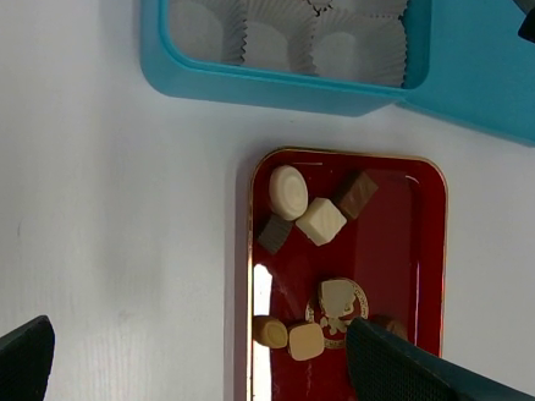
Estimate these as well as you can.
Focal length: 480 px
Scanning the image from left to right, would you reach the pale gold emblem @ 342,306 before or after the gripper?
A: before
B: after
B
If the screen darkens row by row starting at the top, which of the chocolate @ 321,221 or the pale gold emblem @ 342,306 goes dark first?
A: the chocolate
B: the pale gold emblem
A
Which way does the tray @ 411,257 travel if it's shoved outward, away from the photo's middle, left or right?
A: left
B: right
B
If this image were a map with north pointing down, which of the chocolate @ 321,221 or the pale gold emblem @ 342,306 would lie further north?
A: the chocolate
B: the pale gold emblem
B
